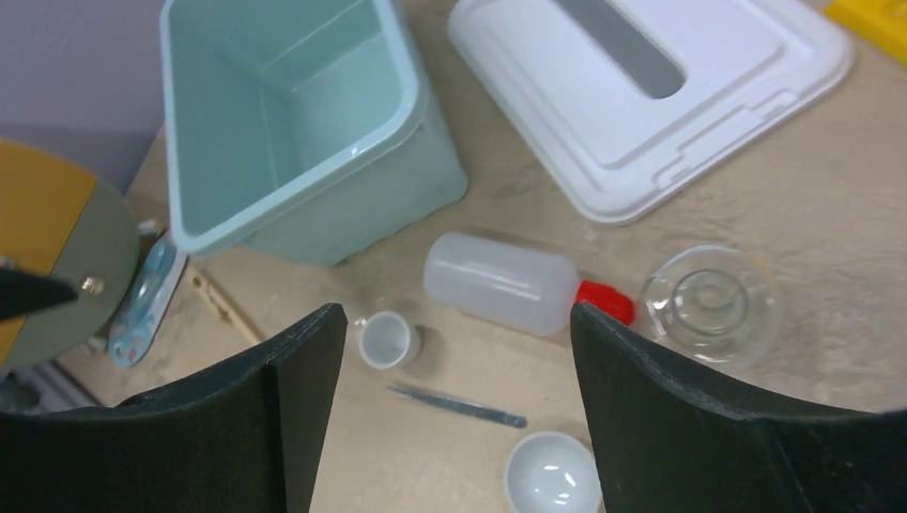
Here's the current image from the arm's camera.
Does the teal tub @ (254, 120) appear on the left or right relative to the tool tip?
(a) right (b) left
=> b
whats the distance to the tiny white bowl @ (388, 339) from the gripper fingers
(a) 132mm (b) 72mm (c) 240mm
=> c
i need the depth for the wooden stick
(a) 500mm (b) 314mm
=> a
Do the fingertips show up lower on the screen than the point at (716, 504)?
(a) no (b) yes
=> a
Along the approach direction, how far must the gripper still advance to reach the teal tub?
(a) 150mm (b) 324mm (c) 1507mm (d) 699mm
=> b
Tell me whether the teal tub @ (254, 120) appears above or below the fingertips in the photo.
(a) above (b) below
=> a
